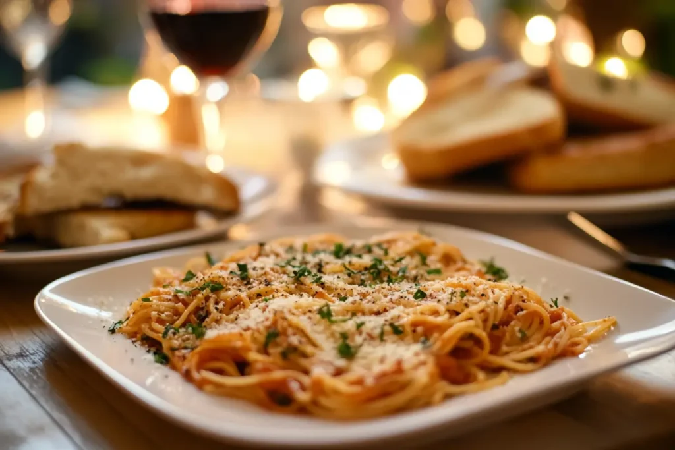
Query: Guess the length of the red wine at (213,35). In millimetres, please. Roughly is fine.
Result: Approx. 67 mm
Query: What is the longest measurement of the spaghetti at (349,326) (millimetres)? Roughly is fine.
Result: Approx. 224 mm
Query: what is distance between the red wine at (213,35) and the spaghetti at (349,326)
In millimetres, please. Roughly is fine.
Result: Approx. 324 mm
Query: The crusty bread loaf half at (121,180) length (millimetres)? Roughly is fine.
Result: Approx. 125 mm
